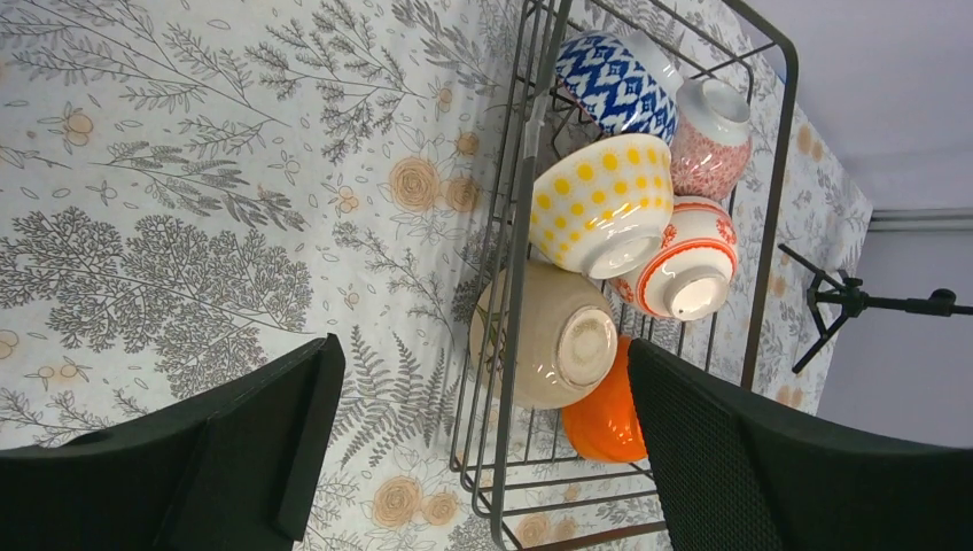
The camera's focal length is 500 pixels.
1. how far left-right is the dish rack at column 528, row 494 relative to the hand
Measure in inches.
Something like 1.5 inches to the right.
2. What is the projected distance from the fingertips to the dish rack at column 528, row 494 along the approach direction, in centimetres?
5.6 centimetres along the approach axis.
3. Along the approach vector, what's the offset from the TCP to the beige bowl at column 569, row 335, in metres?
0.106 metres more.
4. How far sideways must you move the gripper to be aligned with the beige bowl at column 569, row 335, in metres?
Estimate: 0.057 metres to the right.
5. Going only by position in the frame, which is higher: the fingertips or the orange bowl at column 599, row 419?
The fingertips are higher in the frame.
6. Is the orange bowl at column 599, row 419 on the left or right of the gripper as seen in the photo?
Should be right.
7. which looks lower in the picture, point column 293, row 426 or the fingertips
Point column 293, row 426 is lower in the picture.
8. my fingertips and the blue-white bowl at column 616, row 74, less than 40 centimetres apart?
yep
